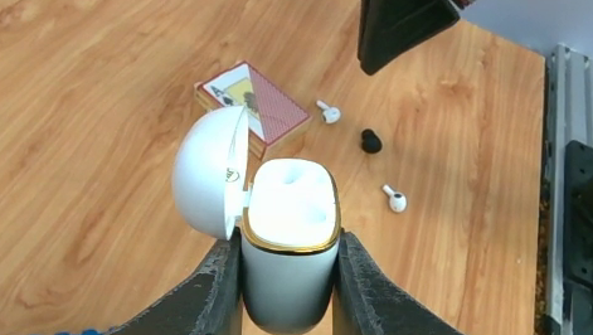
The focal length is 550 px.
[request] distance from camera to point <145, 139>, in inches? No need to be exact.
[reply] In this image, the depth of point <145, 139> is roughly 19 in.
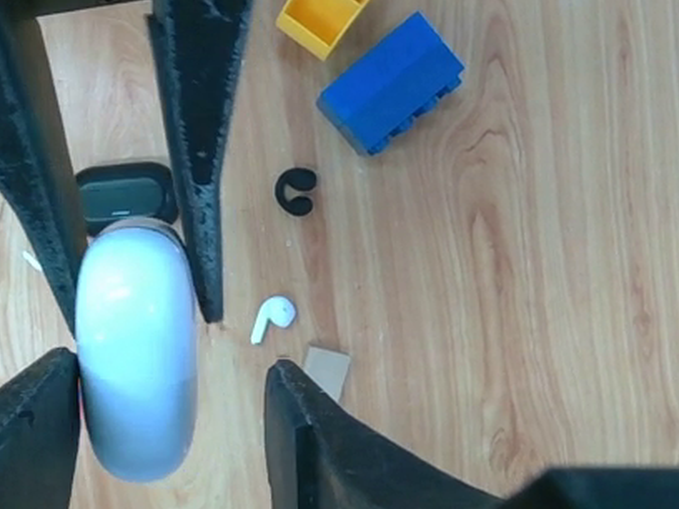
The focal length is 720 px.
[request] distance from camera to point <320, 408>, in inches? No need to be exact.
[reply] In this image, the depth of point <320, 408> is roughly 4 in.
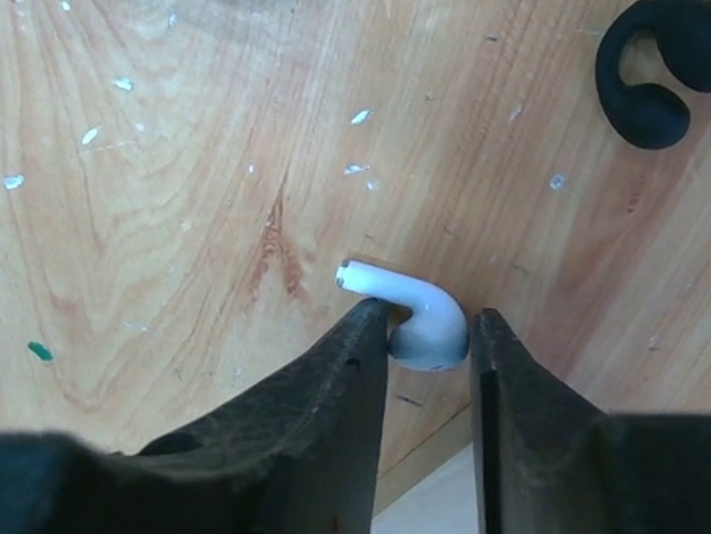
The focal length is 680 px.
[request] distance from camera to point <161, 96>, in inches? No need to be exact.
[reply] In this image, the depth of point <161, 96> is roughly 5 in.
